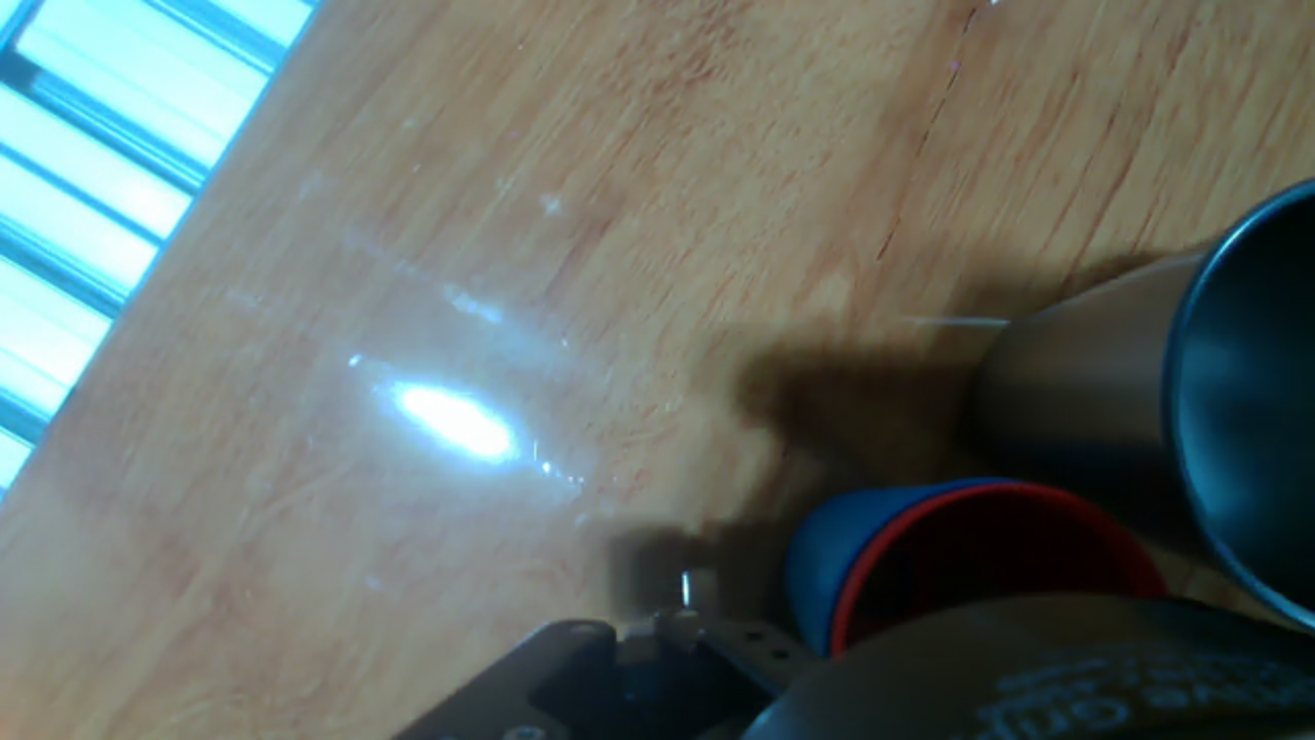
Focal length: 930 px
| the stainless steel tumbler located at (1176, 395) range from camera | 181 mm |
